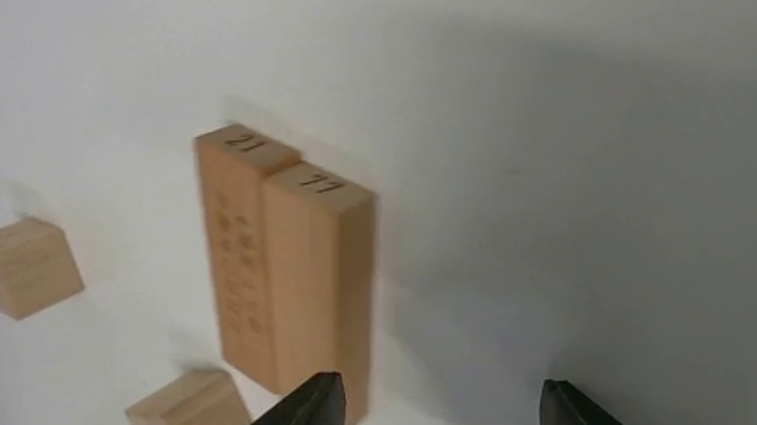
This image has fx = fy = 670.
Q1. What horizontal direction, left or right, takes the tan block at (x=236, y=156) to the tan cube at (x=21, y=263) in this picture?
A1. Left

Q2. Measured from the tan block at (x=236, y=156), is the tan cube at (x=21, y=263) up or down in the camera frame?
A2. Down

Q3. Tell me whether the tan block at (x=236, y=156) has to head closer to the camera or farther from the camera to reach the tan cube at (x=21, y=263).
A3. Farther

